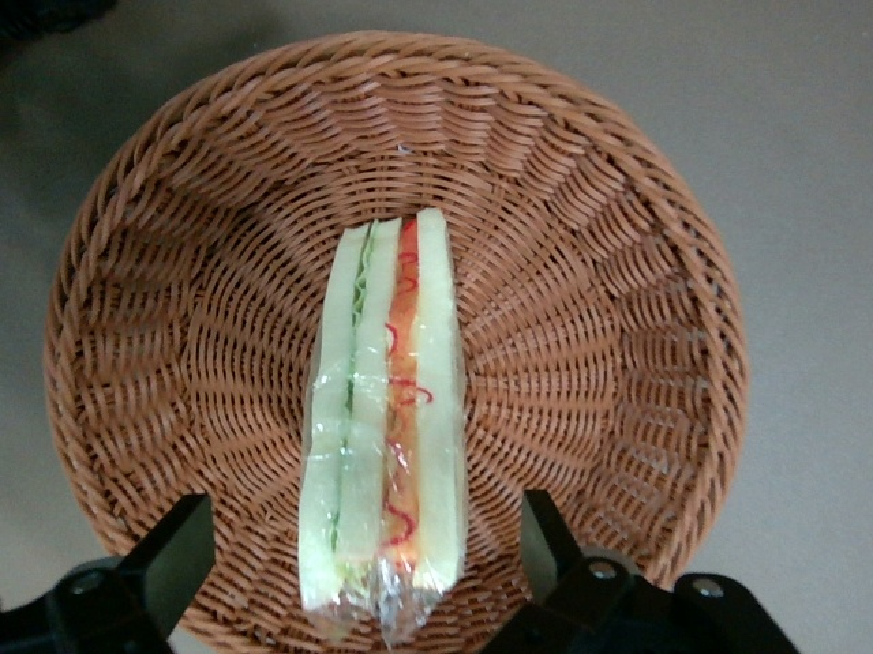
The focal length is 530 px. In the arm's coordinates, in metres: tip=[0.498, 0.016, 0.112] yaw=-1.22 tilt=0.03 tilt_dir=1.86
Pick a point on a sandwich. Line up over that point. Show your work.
Sandwich: at (386, 409)
Going straight down, the gripper lands at: (401, 502)
Error right in the picture ≈ -0.006 m
Error up in the picture ≈ 0.025 m
Picture right, in the arm's axes = (cos(yaw), sin(yaw)) = (cos(-1.22), sin(-1.22)) = (0.344, -0.939)
Picture up, in the arm's axes = (-sin(yaw), cos(yaw)) = (0.939, 0.344)
Move = error right × picture right + error up × picture up = -0.006 × (0.344, -0.939) + 0.025 × (0.939, 0.344) = (0.021, 0.014) m
Goal = tip + move = (0.498, 0.016) + (0.021, 0.014) = (0.519, 0.030) m
Distance to move = √(0.021² + 0.014²) = 0.025 m
Lined up before moving (within 0.02 m)? 0.025 ≥ 0.02, so no
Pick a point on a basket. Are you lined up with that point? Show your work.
Basket: at (600, 341)
Going straight down, the gripper lands at: (401, 502)
Error right in the picture ≈ 0.086 m
Error up in the picture ≈ 0.032 m
Picture right, in the arm's axes = (cos(yaw), sin(yaw)) = (cos(-1.22), sin(-1.22)) = (0.344, -0.939)
Picture up, in the arm's axes = (-sin(yaw), cos(yaw)) = (0.939, 0.344)
Move = error right × picture right + error up × picture up = 0.086 × (0.344, -0.939) + 0.032 × (0.939, 0.344) = (0.060, -0.070) m
Goal = tip + move = (0.498, 0.016) + (0.060, -0.070) = (0.558, -0.054) m
Distance to move = √(0.060² + (-0.070)²) = 0.092 m
Lined up (within 0.02 m)? 0.092 ≥ 0.02, so no
